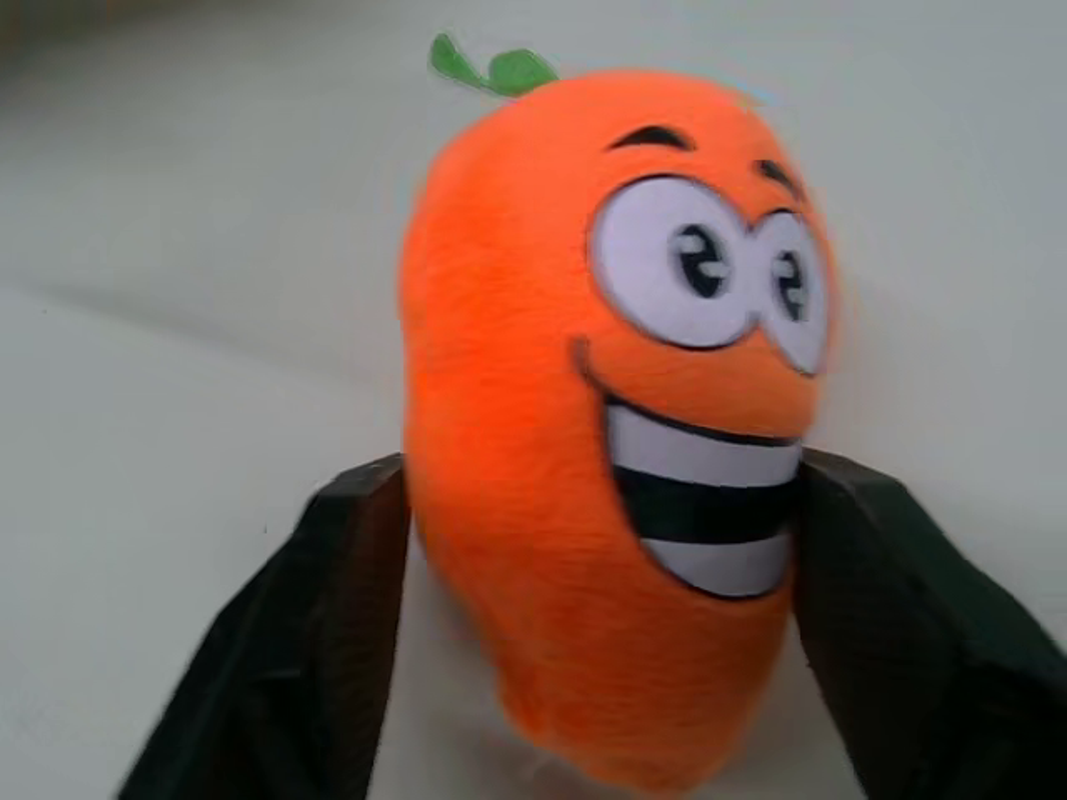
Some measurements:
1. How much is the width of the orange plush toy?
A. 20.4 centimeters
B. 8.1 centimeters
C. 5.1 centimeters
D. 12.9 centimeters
C
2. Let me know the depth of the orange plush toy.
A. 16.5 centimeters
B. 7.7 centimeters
B
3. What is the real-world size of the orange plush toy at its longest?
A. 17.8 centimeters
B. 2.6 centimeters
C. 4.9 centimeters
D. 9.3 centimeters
D
